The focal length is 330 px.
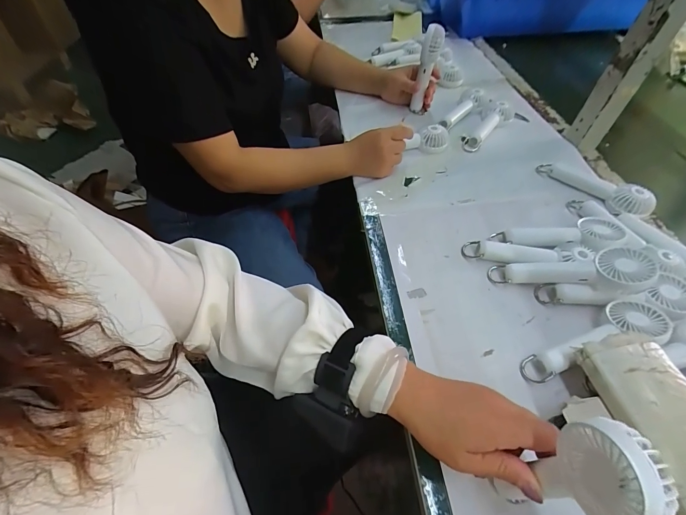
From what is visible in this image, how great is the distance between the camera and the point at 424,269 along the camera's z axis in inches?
17.35

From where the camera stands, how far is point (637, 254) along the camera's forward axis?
0.38 meters

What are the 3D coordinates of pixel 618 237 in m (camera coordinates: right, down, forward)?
(0.355, -0.026, 0.431)

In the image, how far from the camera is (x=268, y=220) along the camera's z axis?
701 mm

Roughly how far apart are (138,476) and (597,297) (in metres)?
0.47

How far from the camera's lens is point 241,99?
1.775 feet

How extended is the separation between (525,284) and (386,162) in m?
0.27

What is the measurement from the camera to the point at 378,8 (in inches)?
42.80

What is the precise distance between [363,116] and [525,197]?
1.197ft

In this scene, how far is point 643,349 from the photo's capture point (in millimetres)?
321

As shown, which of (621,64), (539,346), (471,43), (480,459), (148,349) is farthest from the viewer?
(471,43)

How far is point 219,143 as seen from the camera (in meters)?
0.47

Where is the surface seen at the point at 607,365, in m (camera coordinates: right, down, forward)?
(0.248, 0.101, 0.312)

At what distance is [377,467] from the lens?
92.0 centimetres

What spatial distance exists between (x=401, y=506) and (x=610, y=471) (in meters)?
0.84

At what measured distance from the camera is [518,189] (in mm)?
544

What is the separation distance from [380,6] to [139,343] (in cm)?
126.0

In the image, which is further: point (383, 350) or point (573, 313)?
point (573, 313)

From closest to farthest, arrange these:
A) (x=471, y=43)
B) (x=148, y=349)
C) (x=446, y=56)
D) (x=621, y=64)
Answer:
1. (x=148, y=349)
2. (x=621, y=64)
3. (x=446, y=56)
4. (x=471, y=43)

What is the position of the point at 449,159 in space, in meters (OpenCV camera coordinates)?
(0.188, -0.173, 0.589)

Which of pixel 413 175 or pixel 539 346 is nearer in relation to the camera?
pixel 539 346

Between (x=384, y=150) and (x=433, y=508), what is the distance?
453 millimetres

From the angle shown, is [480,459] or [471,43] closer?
[480,459]
